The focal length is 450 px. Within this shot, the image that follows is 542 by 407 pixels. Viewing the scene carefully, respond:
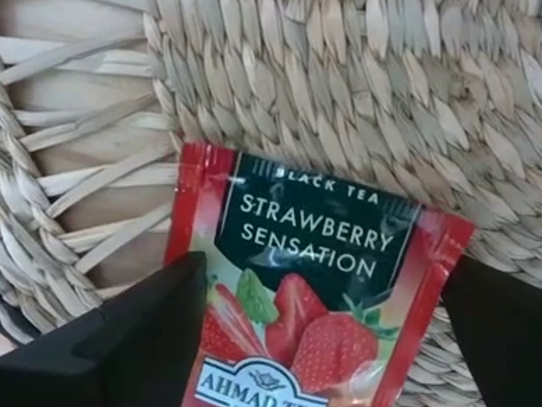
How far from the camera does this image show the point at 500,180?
103 mm

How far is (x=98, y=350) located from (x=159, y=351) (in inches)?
0.68

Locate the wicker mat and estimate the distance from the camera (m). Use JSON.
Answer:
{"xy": [505, 89], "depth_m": 0.095}

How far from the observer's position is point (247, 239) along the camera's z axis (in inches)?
3.61

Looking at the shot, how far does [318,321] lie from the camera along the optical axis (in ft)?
0.306

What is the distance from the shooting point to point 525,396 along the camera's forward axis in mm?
76

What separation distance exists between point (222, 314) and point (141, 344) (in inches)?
1.07

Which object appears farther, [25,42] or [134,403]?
[25,42]

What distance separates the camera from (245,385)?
9.8cm

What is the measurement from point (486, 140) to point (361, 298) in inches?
1.80

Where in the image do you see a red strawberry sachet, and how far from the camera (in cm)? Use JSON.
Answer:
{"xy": [303, 305], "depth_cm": 9.3}

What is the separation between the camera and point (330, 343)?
9.5cm

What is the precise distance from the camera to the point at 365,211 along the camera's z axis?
89 mm

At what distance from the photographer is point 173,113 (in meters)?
0.105

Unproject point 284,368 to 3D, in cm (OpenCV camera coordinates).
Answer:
(0.3, 3.5, 9.6)

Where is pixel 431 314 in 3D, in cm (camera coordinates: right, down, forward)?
(3.3, 2.3, 9.4)

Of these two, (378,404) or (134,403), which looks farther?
(378,404)

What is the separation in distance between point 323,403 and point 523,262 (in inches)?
2.32
